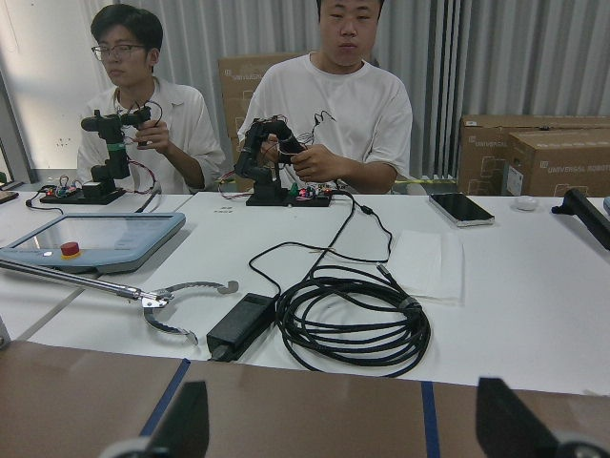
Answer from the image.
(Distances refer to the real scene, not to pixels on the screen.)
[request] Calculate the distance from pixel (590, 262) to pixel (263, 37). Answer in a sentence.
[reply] In the real scene, pixel (590, 262) and pixel (263, 37) are separated by 2803 mm, point to point.
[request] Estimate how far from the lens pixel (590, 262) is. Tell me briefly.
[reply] Pixel (590, 262) lies at roughly 732 mm from the camera.
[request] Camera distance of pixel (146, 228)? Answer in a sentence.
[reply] Relative to the camera, pixel (146, 228) sits at a depth of 879 mm.
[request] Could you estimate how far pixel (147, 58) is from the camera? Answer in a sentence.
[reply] Seen from the camera, pixel (147, 58) lies at a depth of 1364 mm.
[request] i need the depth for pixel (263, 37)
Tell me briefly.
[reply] Measured from the camera, pixel (263, 37) is 3052 mm away.
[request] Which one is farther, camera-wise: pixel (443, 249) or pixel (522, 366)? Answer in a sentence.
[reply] Comparing how far pixel (443, 249) and pixel (522, 366) are from the camera, the farther is pixel (443, 249).
